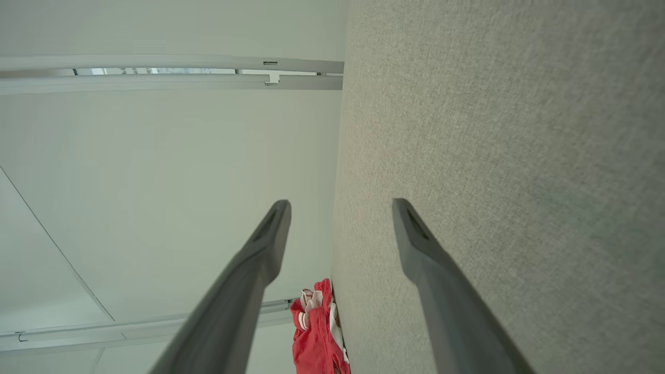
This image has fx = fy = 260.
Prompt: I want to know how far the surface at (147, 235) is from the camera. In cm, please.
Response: 85.1 cm, roughly.

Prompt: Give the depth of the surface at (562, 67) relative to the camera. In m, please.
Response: The depth is 0.096 m.

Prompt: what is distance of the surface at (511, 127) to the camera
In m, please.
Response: Approximately 0.118 m.

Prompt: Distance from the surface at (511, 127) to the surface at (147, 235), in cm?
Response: 103.6 cm

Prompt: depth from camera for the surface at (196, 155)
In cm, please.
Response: Its depth is about 75.2 cm.

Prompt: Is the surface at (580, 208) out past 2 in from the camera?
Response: yes

